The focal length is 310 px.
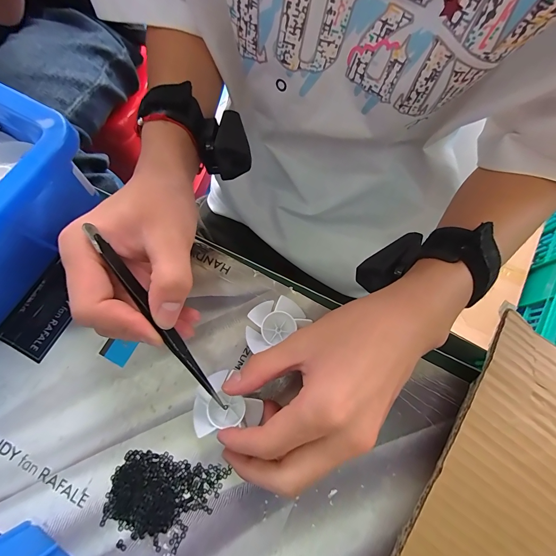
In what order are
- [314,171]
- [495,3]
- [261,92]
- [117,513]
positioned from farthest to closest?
[314,171] → [261,92] → [117,513] → [495,3]

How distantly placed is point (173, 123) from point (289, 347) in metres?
0.19

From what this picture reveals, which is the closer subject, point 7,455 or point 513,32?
point 513,32

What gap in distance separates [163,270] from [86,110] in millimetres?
396

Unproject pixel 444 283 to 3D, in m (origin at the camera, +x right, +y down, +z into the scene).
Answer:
(0.108, 0.004, 0.197)

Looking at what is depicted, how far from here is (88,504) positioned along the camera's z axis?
0.20 metres

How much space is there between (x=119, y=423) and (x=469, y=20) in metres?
0.34

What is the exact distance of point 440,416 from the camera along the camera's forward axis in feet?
0.70

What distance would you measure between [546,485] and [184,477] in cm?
22.5

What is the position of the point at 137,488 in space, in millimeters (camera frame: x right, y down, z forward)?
(-90, 135, 197)

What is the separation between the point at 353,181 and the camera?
0.35 metres

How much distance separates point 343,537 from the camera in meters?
0.19

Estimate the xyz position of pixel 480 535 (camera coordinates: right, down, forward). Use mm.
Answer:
(115, 146, 174)

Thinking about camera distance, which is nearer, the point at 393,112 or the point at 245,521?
the point at 245,521

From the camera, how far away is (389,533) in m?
0.19

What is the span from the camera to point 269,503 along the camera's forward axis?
0.648 feet

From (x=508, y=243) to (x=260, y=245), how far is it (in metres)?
0.27

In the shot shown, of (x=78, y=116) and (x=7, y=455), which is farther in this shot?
(x=78, y=116)

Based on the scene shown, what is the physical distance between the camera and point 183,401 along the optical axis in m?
0.21

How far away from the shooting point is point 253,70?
261 millimetres

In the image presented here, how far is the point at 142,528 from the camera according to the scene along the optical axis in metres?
0.19

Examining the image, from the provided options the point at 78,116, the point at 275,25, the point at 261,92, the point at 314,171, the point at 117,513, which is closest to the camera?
the point at 117,513

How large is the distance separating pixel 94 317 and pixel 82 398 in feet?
0.32
